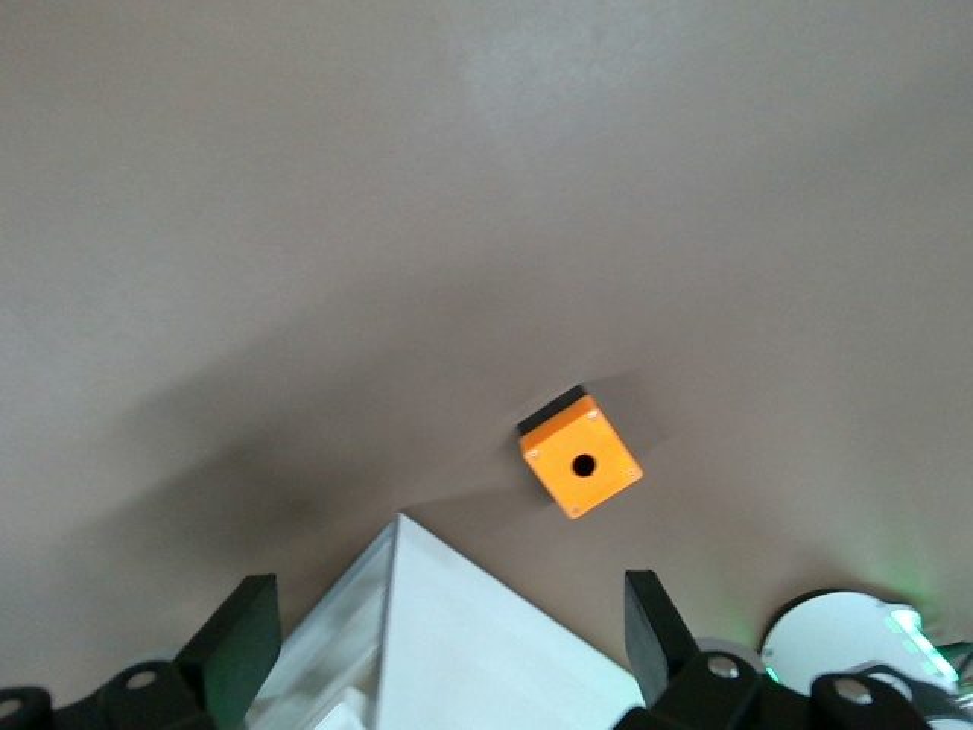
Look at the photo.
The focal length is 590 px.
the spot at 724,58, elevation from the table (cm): 0
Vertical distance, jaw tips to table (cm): 36
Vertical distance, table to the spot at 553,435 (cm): 6
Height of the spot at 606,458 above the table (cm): 6
